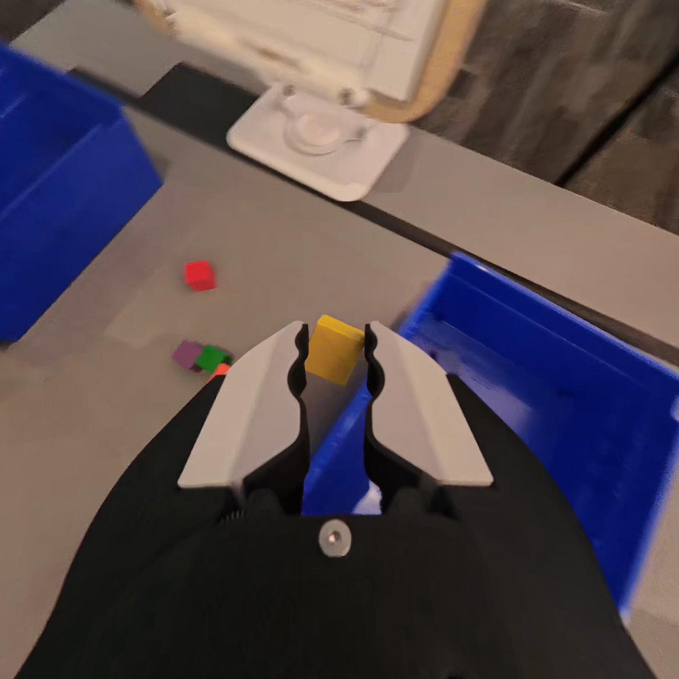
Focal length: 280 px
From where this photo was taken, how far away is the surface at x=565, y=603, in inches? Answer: 1.8
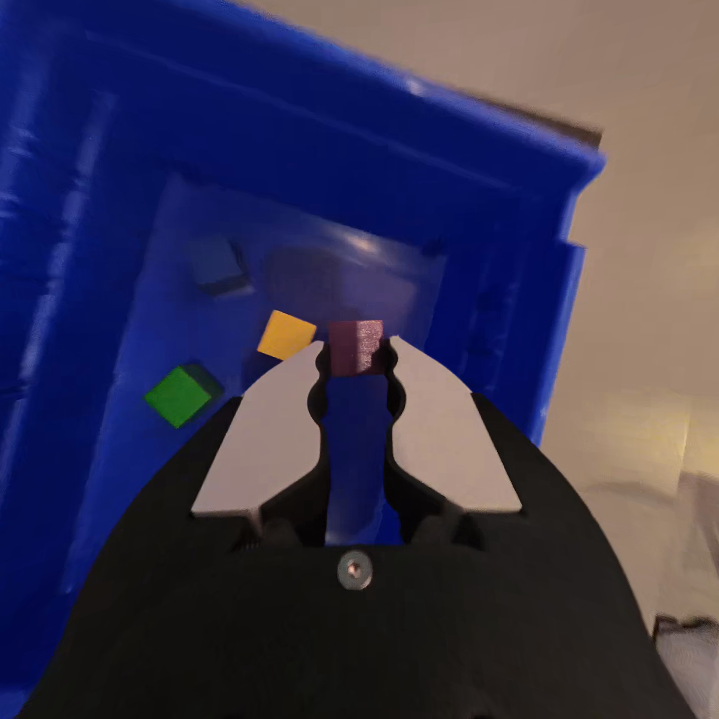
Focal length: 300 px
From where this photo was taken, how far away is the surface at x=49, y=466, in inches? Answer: 6.0
